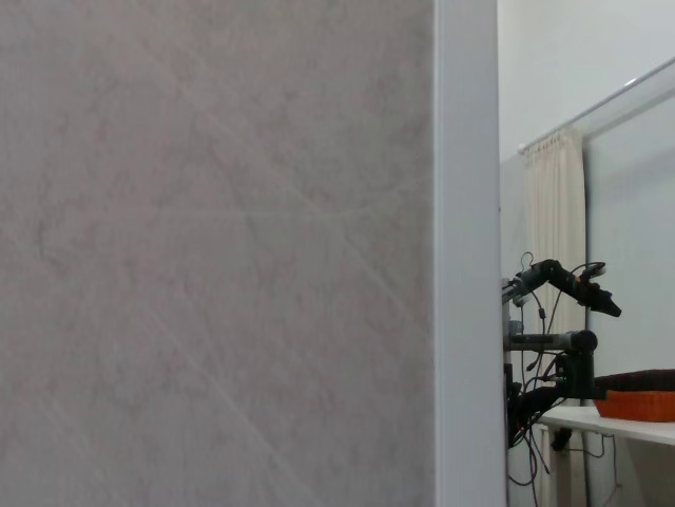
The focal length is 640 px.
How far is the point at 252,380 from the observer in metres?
0.488

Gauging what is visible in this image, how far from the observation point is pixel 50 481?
1.487 ft

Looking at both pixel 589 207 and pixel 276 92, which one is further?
pixel 589 207

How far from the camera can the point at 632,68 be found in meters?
3.703

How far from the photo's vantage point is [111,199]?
0.488 m

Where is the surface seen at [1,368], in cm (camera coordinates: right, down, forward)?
(-24.3, 8.0, 45.8)

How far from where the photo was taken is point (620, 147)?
3.812 metres

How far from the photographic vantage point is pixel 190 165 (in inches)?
19.81

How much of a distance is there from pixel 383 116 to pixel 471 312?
0.590 ft

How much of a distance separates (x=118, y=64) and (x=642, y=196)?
357.9 cm

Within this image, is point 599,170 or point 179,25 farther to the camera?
point 599,170

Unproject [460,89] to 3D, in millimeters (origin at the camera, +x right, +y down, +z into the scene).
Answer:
(101, -144, 557)

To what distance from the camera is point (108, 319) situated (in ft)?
1.559

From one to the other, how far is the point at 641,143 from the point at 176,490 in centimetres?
372.9

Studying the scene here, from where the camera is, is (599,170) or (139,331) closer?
(139,331)

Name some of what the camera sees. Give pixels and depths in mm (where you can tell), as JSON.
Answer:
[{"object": "white edge strip", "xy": [467, 255], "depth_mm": 534}, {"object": "orange tray", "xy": [637, 405]}]

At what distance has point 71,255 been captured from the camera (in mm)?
477

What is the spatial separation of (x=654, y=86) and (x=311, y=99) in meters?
3.594
